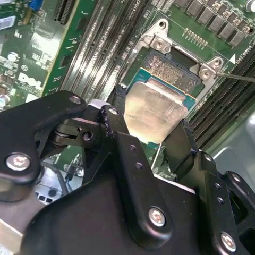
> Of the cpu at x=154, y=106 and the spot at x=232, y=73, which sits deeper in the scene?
the spot at x=232, y=73
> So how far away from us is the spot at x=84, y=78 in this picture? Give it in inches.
about 7.2in
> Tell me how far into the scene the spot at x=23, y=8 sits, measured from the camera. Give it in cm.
about 13.9cm
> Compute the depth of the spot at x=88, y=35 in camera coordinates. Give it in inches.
about 6.4in
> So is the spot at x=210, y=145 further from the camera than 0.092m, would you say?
yes
